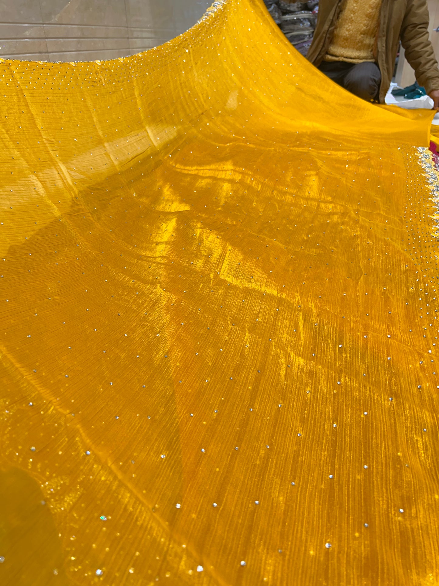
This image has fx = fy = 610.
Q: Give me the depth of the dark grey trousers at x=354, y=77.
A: 317 centimeters
